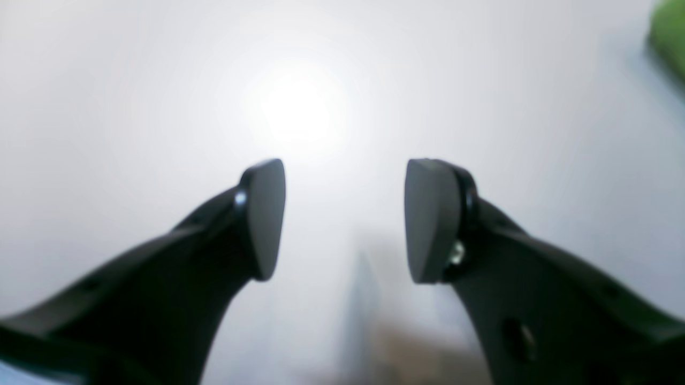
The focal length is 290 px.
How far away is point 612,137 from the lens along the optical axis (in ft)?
0.627

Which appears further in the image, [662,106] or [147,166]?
[147,166]

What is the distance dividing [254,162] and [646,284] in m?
0.286

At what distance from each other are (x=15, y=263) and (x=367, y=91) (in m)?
0.358

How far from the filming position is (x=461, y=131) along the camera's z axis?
208mm

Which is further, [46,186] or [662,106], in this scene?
[46,186]

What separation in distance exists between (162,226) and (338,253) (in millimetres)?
152

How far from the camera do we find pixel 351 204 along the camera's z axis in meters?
0.219

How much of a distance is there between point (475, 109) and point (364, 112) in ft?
0.262

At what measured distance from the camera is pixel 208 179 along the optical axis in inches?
9.39

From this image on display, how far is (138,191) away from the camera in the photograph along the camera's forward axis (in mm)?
249

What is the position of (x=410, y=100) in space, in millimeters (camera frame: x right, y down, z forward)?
(46, -70, 214)

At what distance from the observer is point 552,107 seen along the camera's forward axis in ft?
0.651

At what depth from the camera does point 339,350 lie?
0.714ft

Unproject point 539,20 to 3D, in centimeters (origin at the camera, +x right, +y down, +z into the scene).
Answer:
(13.4, -12.3, 20.2)

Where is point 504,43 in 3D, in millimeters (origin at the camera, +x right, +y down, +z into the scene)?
(111, -108, 205)

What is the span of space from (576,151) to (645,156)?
4.2 cm

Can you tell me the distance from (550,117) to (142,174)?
322 mm

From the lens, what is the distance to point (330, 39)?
22.5 centimetres

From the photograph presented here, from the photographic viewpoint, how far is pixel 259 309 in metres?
0.228
